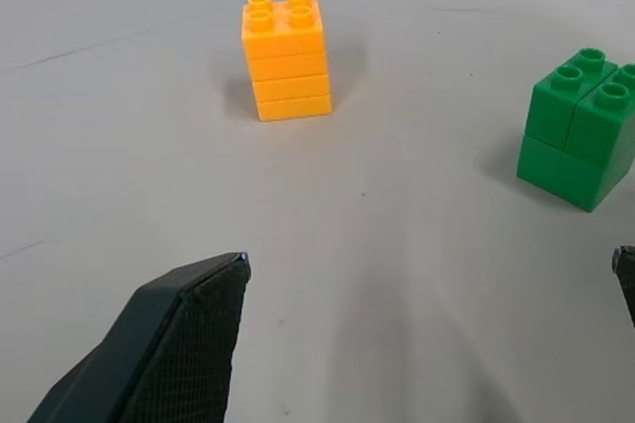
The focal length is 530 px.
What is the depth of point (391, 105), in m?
0.246
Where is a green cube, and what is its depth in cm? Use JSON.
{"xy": [590, 128], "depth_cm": 17.0}
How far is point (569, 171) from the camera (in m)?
0.183
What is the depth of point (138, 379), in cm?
6.1
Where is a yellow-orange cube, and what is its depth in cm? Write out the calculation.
Location: (287, 57)
Edge pixels: (279, 0), (292, 117)
Span in pixels = √((292 − 279)² + (117 − 0)²) = 118 px
Physical span ≈ 5.0 cm
Depth = focal length × physical span ÷ span in pixels = 530 × 5.0 ÷ 118 = 22.5 cm
